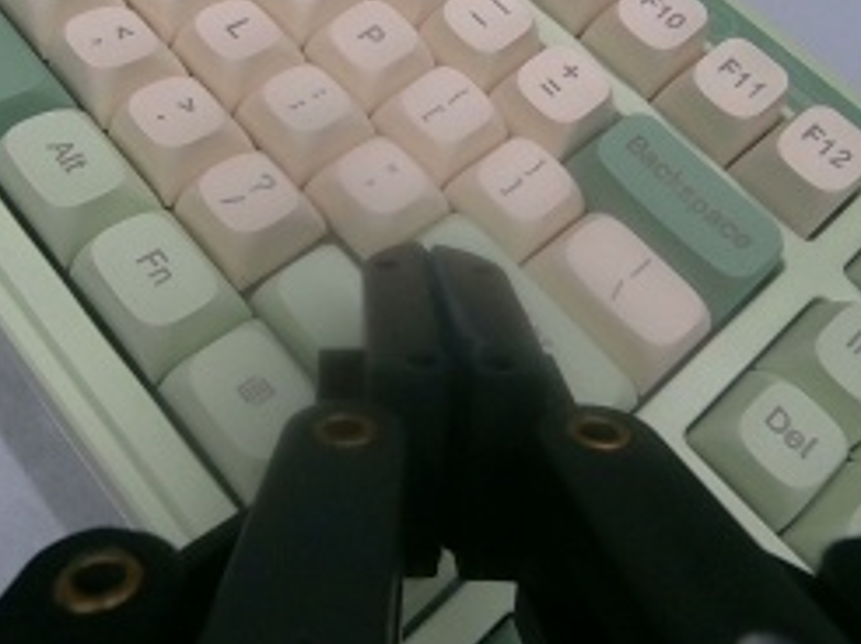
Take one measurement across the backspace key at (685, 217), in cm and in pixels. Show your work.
Actual size ≈ 3.6 cm
Endpoints: (600, 135), (758, 288)
Apparent size = √((758 − 600)² + (288 − 135)²) = 220 px
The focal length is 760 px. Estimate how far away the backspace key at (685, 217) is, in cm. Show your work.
Distance = focal length × actual size ÷ apparent size = 760 × 3.6 ÷ 220 = 12.4 cm
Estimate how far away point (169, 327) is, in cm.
10.5
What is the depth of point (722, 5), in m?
0.15
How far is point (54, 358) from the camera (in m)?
0.11
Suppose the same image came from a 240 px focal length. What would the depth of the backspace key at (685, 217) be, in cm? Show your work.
Distance = focal length × actual size ÷ apparent size = 240 × 3.6 ÷ 220 = 3.9 cm
